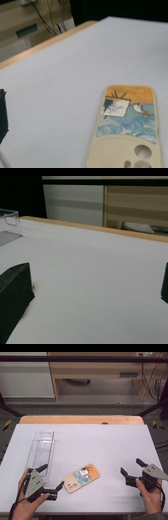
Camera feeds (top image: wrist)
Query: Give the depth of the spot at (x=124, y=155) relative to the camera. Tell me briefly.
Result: Looks like 0.208 m.
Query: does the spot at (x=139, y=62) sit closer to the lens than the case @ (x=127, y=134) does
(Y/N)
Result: N.
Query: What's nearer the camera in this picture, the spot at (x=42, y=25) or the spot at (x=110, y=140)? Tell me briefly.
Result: The spot at (x=110, y=140), it seems.
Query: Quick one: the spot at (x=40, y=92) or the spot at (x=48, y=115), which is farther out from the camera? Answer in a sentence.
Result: The spot at (x=40, y=92) is more distant.
